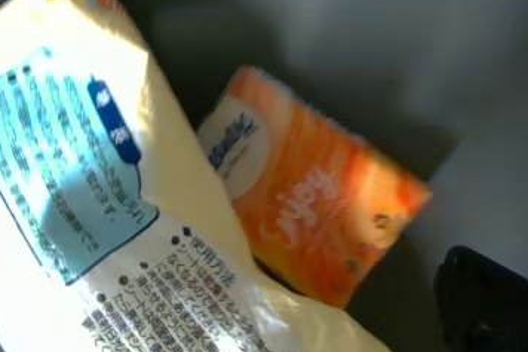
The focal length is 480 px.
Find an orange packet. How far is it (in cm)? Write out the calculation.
Position in the image: (325, 199)
Edges: (203, 123), (383, 252)
Size in pixels = √((383 − 203)² + (252 − 123)²) = 221 px
Actual size ≈ 7.1 cm
Distance from the camera = focal length × actual size / size in pixels = 480 × 7.1 / 221 = 15.4 cm
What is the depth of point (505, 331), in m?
0.075
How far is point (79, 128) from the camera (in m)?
0.121
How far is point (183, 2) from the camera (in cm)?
18.7
